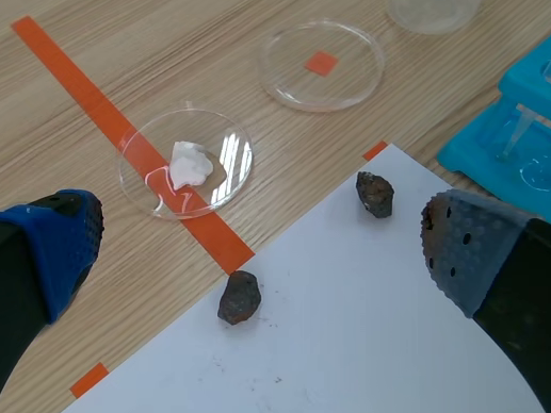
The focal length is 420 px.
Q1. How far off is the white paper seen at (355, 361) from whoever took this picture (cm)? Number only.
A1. 20.8

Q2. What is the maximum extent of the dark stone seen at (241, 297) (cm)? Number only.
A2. 2.8

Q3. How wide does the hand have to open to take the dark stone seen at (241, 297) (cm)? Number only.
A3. 1.9

